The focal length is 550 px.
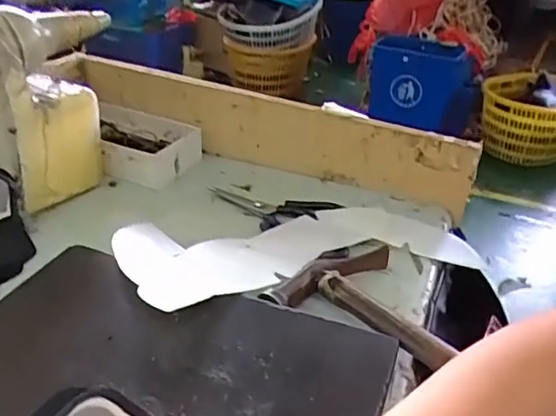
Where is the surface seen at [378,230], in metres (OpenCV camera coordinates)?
(0.109, 0.025, 0.597)

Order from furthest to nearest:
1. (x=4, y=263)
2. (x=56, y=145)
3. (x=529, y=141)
(x=529, y=141), (x=56, y=145), (x=4, y=263)

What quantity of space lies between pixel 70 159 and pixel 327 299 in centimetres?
32.7

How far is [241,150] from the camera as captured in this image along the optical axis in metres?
0.72

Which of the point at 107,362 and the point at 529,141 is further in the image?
the point at 529,141

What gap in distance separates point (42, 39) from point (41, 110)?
3.00 inches

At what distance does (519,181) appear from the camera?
2467mm

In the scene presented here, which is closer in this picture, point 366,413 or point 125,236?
point 366,413

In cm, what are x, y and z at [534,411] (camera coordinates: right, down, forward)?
(12.8, 10.1, 27.4)

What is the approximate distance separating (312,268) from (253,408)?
161 mm

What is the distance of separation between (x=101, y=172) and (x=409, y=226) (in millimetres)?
365

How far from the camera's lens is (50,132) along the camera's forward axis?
571 mm

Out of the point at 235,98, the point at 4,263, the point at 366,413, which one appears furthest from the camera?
the point at 235,98

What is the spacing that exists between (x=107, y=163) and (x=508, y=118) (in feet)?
7.50

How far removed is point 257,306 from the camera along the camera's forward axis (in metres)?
0.43

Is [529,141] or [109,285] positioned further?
[529,141]

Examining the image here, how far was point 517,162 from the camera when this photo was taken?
8.589ft

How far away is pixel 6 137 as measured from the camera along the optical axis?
53.2 cm

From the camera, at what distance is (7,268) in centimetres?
50.5

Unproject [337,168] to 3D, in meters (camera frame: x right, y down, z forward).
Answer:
(0.073, -0.049, 0.677)

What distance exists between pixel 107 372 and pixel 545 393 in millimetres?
270

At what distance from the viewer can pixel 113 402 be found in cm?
30.1

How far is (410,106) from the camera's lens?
104.86 inches
